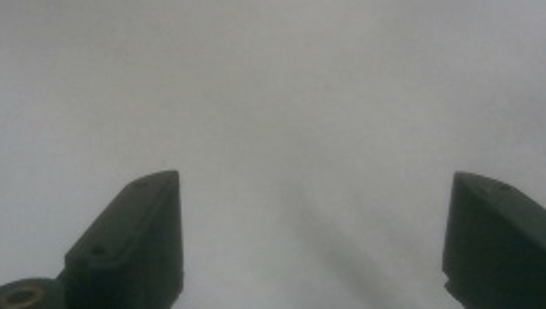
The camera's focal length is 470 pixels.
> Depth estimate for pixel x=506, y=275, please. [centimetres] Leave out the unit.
7.9
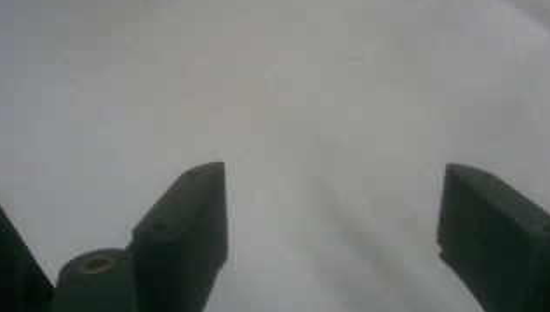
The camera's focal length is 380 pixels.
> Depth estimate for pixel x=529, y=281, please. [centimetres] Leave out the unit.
6.5
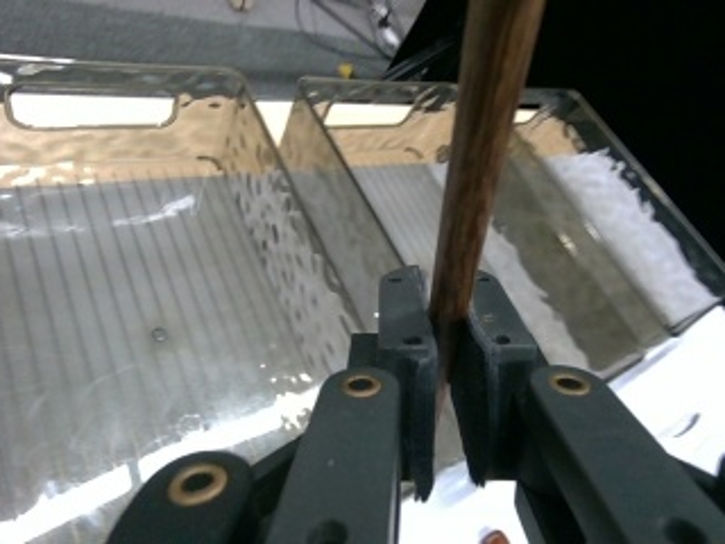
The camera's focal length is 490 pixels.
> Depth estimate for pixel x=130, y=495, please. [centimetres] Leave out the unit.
23.1
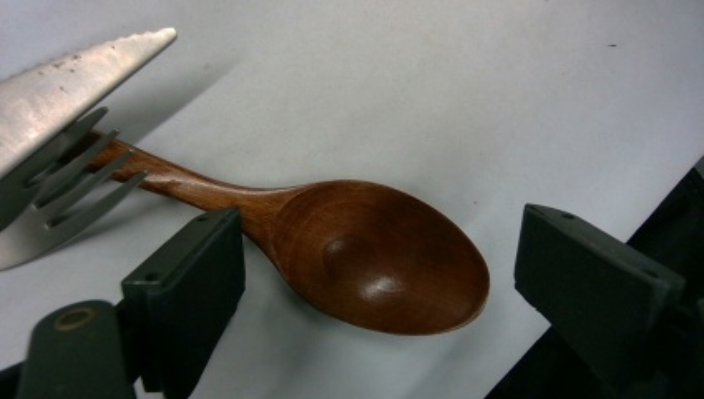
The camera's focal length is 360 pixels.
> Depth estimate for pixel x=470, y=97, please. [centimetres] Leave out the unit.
12.5
